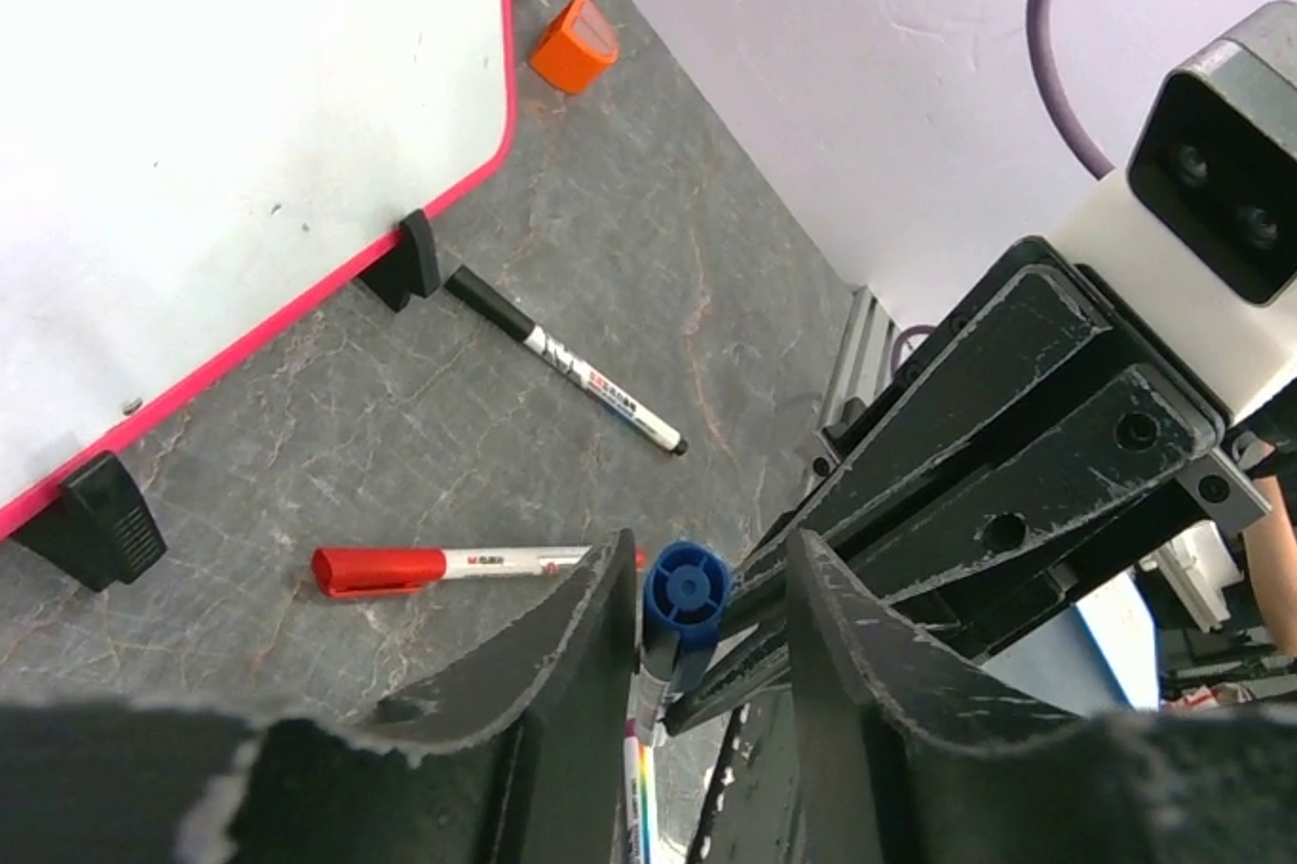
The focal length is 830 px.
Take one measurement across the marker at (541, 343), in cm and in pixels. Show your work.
True size: about 13.8 cm
Opposite edges: (453, 275), (680, 452)
Size in pixels = sqrt((680 - 453)^2 + (452 - 275)^2) = 288 px
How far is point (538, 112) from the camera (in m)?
0.470
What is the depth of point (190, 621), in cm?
21.6
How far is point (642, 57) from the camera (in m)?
0.625
